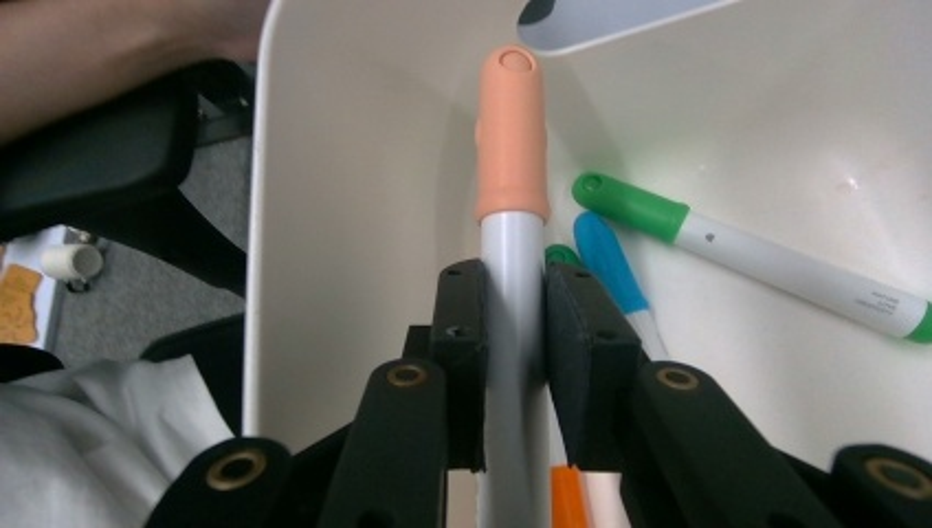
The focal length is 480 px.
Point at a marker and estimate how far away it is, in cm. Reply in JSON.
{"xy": [862, 300], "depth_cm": 16.3}
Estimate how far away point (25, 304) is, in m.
1.192
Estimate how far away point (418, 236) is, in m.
0.137
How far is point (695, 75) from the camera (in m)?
0.158
